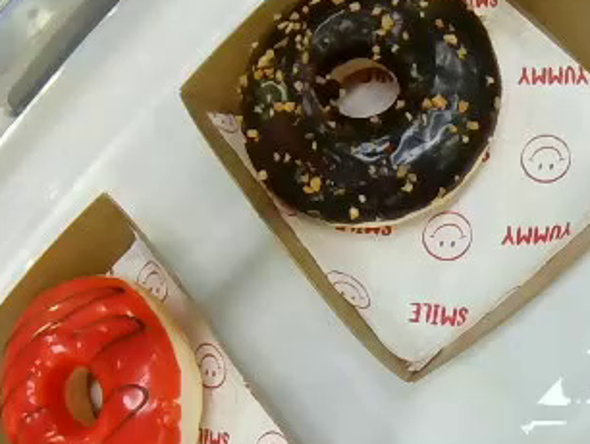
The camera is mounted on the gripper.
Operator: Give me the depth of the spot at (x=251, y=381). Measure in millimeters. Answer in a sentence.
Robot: The range from the camera to the spot at (x=251, y=381) is 255 millimeters.
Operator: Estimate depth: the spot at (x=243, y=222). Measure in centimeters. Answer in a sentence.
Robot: The spot at (x=243, y=222) lies at roughly 26.9 centimeters from the camera.
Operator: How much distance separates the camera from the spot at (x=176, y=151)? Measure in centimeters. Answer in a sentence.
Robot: Measured from the camera, the spot at (x=176, y=151) is 28.6 centimeters away.
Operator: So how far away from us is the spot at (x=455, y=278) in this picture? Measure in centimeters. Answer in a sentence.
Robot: From the lens, the spot at (x=455, y=278) is about 23.4 centimeters away.
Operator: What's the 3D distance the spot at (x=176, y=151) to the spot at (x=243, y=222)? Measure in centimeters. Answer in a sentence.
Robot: The real-world distance between the spot at (x=176, y=151) and the spot at (x=243, y=222) is approximately 4.5 centimeters.
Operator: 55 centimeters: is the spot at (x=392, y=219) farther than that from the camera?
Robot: no
